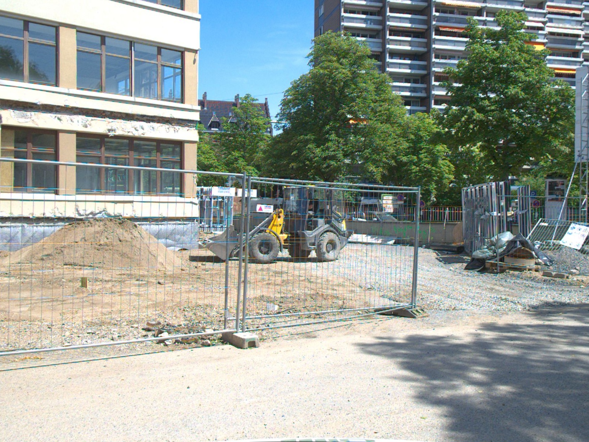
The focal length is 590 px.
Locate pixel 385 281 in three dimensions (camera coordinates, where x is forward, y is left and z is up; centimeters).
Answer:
(1463, -224, -141)

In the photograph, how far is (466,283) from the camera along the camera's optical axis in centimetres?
1435

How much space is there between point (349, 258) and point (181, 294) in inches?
422

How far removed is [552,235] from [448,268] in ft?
30.2

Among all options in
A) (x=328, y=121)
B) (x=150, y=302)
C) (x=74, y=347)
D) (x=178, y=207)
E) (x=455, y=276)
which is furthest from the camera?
(x=328, y=121)

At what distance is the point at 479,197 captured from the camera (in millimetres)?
19960

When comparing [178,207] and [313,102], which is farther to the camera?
[313,102]

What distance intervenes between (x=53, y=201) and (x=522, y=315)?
20.2 meters

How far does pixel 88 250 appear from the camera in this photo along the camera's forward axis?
15974 millimetres

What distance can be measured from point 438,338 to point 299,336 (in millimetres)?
1792

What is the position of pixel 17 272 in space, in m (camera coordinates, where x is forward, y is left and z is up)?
(14.42, 6.69, -1.18)

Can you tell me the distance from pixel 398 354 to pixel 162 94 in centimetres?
2676

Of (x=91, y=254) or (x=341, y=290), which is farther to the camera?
(x=91, y=254)

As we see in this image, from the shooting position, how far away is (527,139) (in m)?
28.3

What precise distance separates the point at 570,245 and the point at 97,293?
1624 centimetres

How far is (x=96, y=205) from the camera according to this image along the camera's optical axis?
2572cm

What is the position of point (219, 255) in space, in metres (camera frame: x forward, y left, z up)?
(18.44, 2.33, -1.03)

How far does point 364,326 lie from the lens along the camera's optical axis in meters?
8.41

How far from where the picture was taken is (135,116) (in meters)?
26.8

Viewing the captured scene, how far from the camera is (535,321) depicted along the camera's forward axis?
910 cm

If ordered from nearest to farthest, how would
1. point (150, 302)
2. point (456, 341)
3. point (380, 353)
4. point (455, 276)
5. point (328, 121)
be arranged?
point (380, 353) < point (456, 341) < point (150, 302) < point (455, 276) < point (328, 121)

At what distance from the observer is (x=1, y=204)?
23.3 metres
